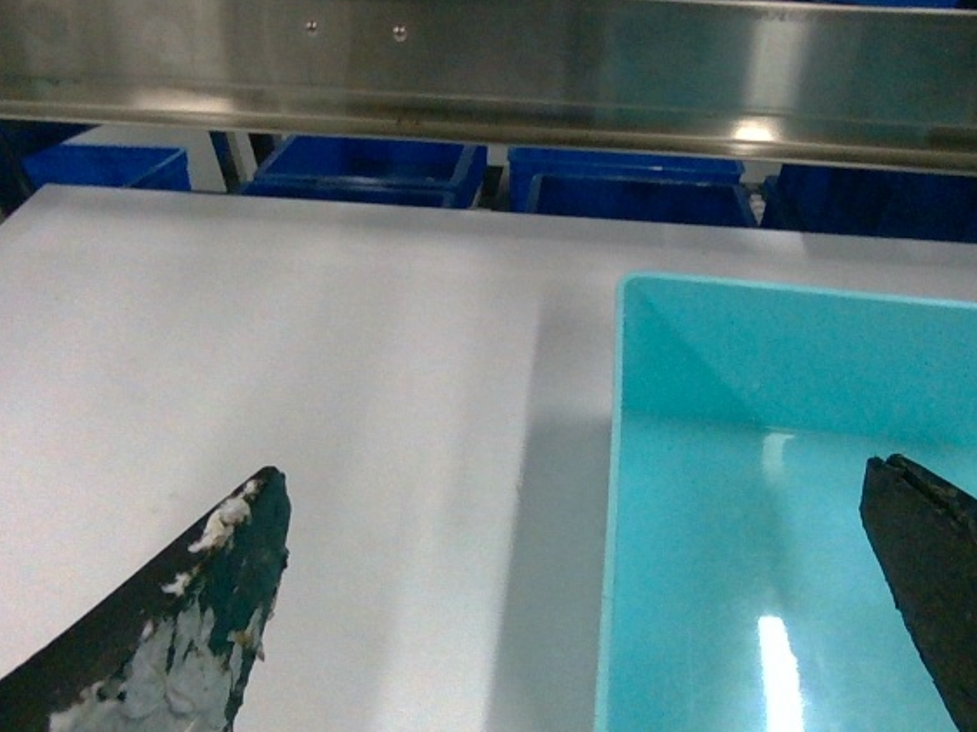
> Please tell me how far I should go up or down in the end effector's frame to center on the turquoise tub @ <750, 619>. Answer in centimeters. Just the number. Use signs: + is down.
20.9
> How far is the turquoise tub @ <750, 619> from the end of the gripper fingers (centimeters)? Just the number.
26.7
